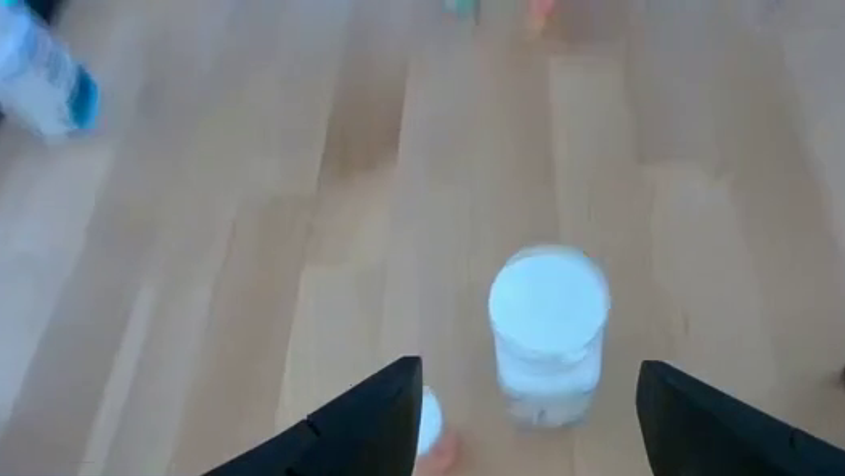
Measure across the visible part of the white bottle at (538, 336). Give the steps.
Real size ≈ 3.4 cm
Edge pixels: (493, 336), (601, 336)
Size in the image = 601 − 493 = 108 px
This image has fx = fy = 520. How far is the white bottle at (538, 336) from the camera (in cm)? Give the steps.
Depth = focal length × real size ÷ size in the image = 520 × 3.4 ÷ 108 = 16.4 cm
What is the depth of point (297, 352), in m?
0.26
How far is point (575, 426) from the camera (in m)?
0.23
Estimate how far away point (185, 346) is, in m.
0.27
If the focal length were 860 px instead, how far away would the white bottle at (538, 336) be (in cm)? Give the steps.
Depth = focal length × real size ÷ size in the image = 860 × 3.4 ÷ 108 = 27.1 cm
